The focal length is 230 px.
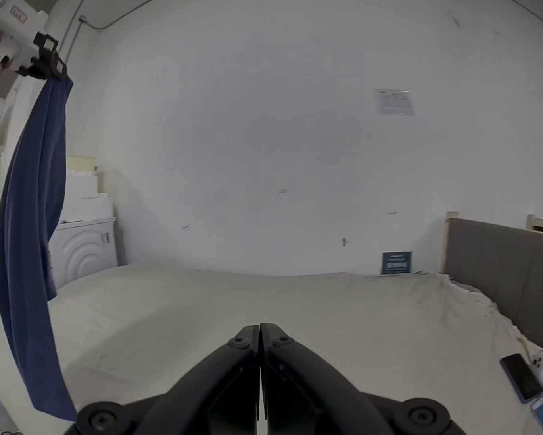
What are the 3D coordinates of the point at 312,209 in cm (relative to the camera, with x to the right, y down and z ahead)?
(22.3, -4.4, 121.7)

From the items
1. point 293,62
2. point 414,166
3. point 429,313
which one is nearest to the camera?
point 429,313

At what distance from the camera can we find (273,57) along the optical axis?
3.922 ft

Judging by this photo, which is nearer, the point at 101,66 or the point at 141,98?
the point at 141,98

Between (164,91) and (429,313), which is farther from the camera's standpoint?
(164,91)

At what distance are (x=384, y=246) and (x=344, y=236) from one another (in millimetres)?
235

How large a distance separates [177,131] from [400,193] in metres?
1.44

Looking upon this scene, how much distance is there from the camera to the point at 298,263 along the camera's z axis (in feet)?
4.08

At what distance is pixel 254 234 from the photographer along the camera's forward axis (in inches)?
50.92

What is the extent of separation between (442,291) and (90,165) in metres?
2.32

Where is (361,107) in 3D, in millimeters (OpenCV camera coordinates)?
(510, -624, 1115)

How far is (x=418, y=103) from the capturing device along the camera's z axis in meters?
1.03

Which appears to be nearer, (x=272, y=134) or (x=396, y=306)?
(x=396, y=306)

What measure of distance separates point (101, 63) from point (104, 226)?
1.86m

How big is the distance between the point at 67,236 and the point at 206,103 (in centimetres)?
121.7

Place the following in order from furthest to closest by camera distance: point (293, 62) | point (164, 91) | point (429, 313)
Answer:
1. point (164, 91)
2. point (293, 62)
3. point (429, 313)

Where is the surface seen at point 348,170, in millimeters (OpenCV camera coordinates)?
(416, -257, 1162)

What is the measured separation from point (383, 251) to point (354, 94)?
0.90 m

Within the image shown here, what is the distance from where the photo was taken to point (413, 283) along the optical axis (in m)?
0.89

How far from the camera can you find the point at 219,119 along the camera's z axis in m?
1.30

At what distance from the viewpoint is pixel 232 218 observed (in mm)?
1319

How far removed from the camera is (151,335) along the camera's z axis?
56.2cm

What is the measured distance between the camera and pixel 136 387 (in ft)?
1.12
